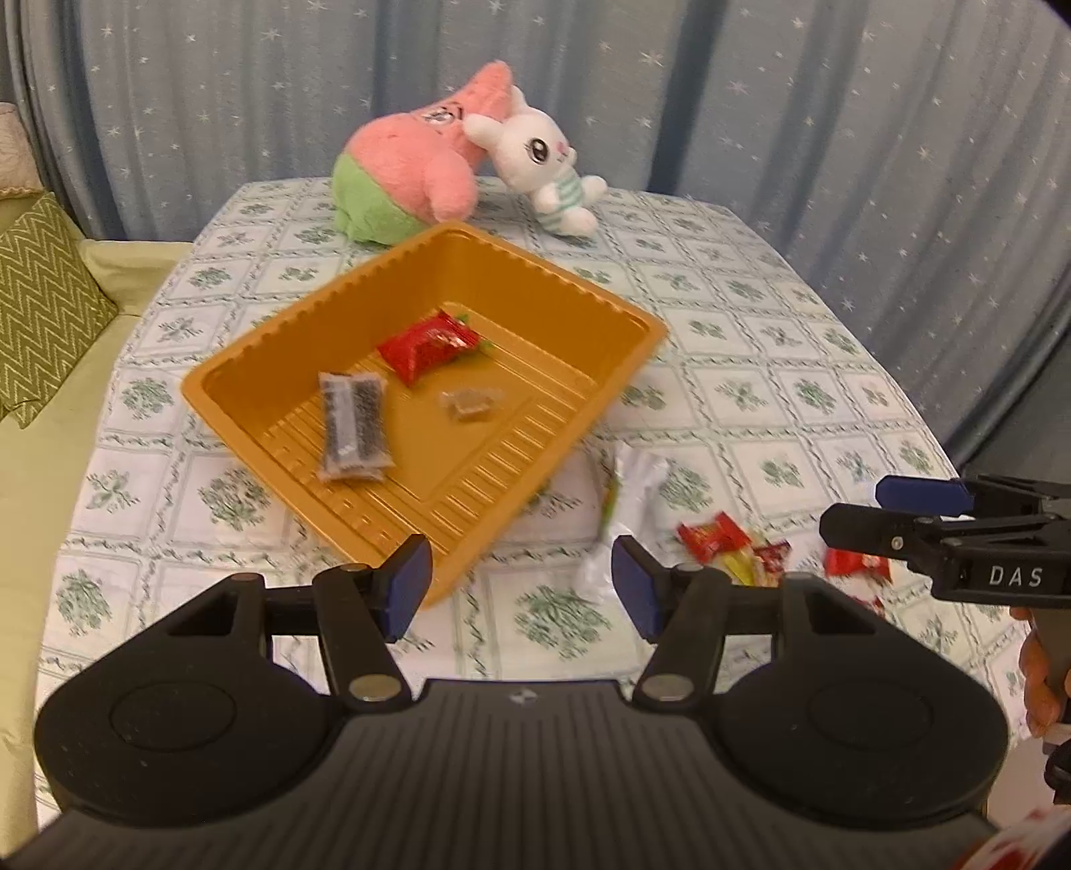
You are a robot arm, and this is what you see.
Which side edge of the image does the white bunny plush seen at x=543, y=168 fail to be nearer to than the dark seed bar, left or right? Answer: left
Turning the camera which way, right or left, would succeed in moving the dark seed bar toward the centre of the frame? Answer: left
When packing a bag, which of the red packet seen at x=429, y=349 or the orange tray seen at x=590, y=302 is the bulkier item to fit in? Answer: the orange tray
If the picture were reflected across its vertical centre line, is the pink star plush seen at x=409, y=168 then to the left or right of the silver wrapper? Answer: right
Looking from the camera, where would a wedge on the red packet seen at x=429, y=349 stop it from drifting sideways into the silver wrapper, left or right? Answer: right
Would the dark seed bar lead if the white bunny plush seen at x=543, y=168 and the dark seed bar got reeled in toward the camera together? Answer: yes
